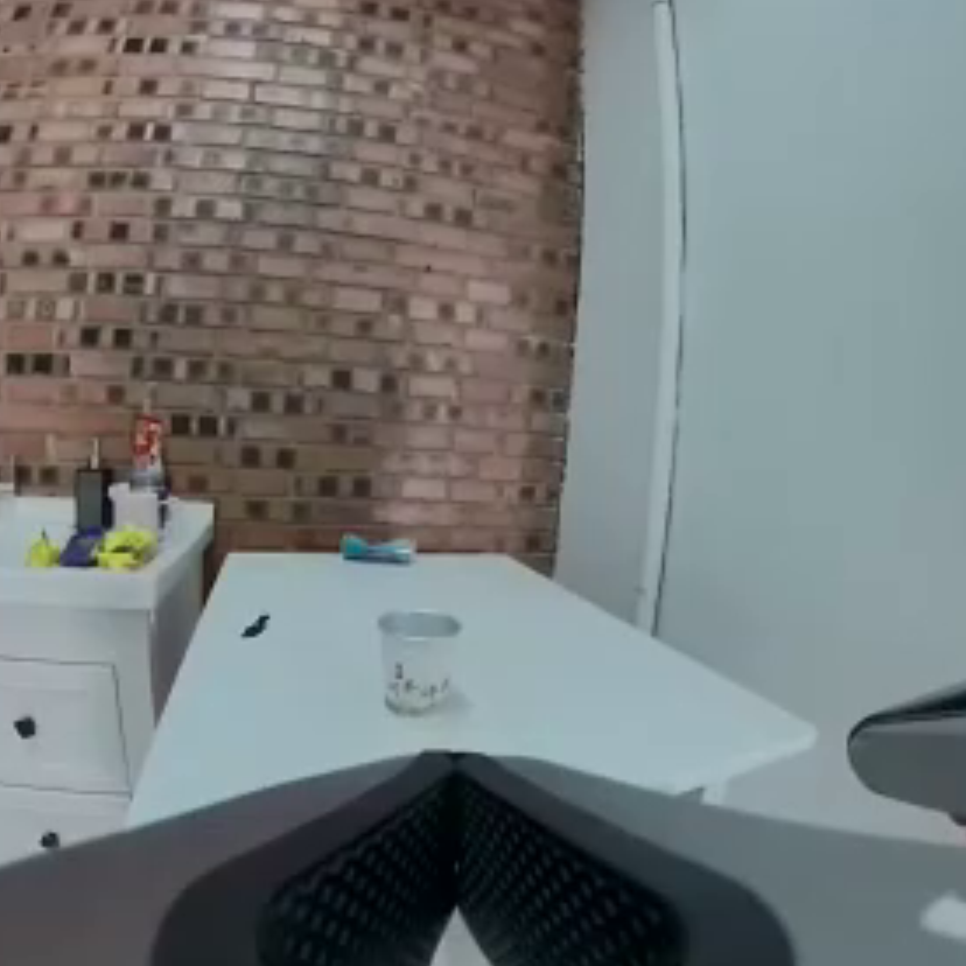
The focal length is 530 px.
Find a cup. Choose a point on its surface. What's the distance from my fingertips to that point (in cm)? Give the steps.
Where the fingertips would meet: pixel (484, 736), depth: about 11.0 cm
Cup: pixel (407, 673), depth: about 42.9 cm
Ahead = object depth - fingertip depth = 42.9 - 11.0 = 31.9 cm
Right of the fingertips: about -4.2 cm
Down from the fingertips: about 9.8 cm
Total distance = sqrt(ahead^2 + right^2 + down^2) = sqrt(31.9^2 + (-4.2)^2 + 9.8^2) = 33.6 cm
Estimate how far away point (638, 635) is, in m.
0.703
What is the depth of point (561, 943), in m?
0.071
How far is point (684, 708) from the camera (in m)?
0.488
